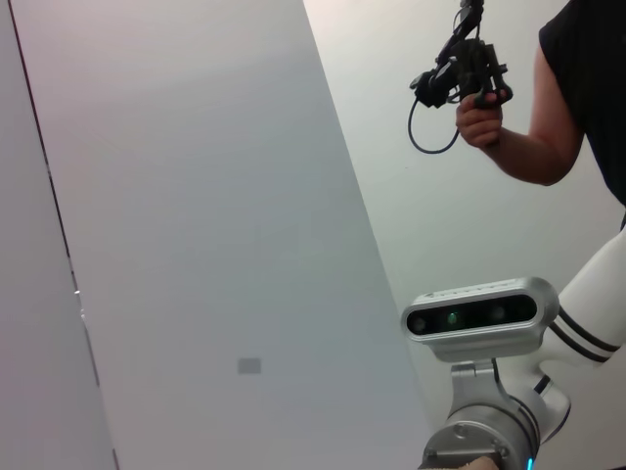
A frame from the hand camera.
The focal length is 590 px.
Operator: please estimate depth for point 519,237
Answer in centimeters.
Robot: Roughly 199.7cm from the viewpoint.
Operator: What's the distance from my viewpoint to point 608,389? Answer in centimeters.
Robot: Roughly 216.3cm.
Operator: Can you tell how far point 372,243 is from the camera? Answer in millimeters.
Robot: Looks like 788mm.
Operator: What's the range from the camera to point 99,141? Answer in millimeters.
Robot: Somewhere near 832mm.
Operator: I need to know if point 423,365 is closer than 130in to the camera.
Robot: yep
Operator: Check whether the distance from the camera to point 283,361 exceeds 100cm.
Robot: nope
